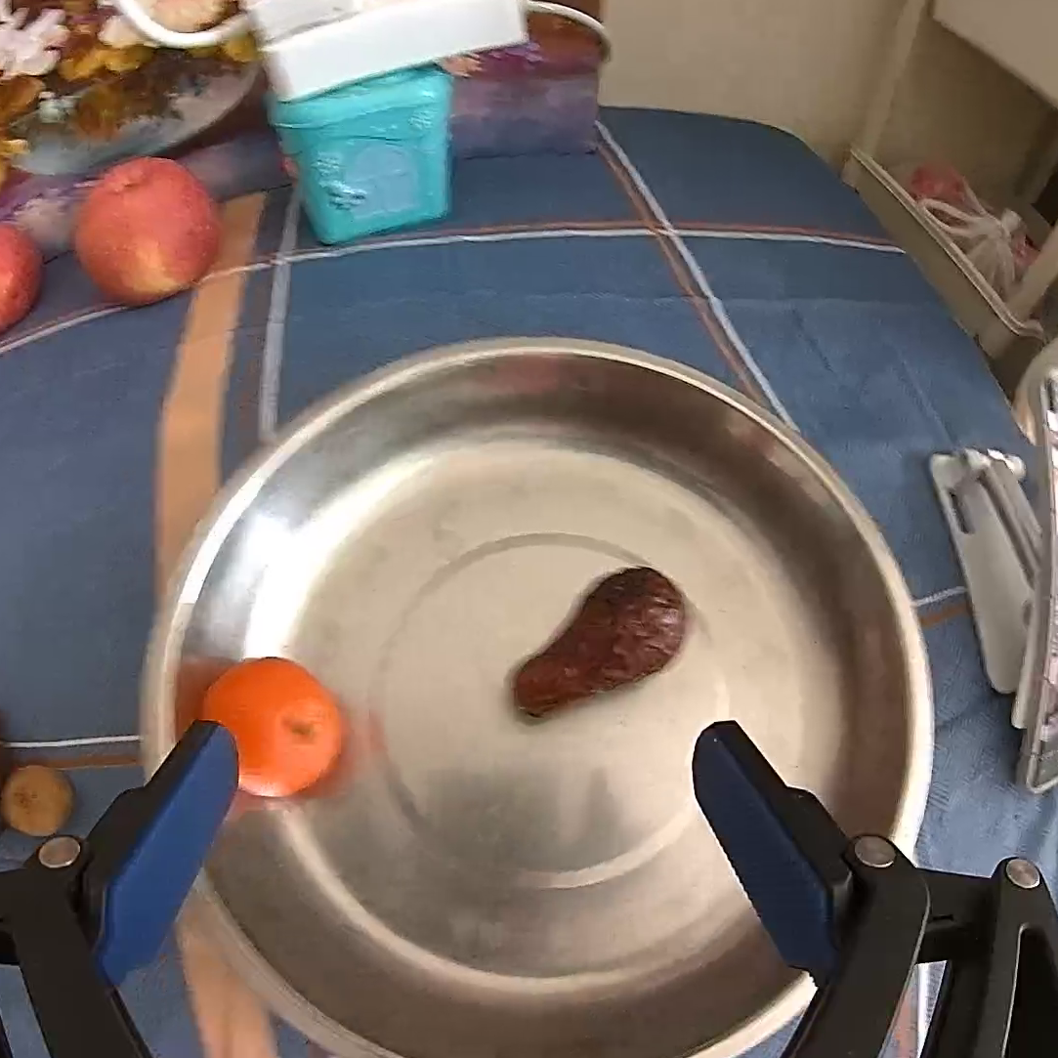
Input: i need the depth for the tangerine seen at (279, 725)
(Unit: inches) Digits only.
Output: 5.7
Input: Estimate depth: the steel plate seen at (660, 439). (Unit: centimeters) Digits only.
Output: 19.5
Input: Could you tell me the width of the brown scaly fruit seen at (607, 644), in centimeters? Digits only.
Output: 2.5
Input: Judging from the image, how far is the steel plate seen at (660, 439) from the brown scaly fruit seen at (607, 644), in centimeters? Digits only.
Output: 8.1
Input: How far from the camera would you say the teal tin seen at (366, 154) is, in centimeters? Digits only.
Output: 22.0
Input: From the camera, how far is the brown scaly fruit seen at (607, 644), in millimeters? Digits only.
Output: 155
